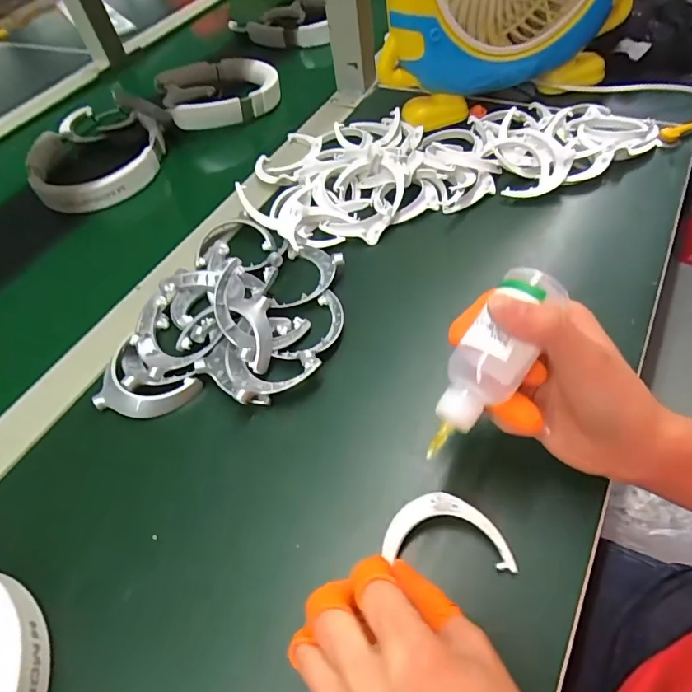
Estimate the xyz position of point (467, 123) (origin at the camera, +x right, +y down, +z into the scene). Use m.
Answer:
(0.128, -0.234, 0.509)

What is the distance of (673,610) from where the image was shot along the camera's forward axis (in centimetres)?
38.6

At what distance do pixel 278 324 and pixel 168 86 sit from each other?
0.441 m

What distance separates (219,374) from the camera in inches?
13.49

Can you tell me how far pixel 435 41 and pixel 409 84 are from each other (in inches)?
2.04

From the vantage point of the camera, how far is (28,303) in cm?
60.6

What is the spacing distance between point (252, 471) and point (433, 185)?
0.301 metres

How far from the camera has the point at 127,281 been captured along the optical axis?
64.0cm

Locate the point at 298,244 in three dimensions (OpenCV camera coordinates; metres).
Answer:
(-0.041, -0.088, 0.418)

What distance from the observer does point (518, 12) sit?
52.5cm

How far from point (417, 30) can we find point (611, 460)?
404mm

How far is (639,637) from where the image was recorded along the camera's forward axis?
0.379 meters

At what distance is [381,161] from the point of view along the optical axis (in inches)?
16.99

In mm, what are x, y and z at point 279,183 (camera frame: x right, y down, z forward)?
(-66, -163, 484)

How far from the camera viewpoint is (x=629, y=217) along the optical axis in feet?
1.392

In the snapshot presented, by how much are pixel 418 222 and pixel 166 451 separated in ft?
0.917

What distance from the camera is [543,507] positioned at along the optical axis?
0.915ft

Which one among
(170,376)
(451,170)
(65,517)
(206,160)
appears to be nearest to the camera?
(65,517)

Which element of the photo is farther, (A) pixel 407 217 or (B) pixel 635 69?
(B) pixel 635 69

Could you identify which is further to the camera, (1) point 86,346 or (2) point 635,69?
(2) point 635,69

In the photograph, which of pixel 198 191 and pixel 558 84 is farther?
pixel 198 191

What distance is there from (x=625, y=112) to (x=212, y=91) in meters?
0.491

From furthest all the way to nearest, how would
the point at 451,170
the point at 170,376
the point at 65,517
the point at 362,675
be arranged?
the point at 451,170
the point at 170,376
the point at 65,517
the point at 362,675
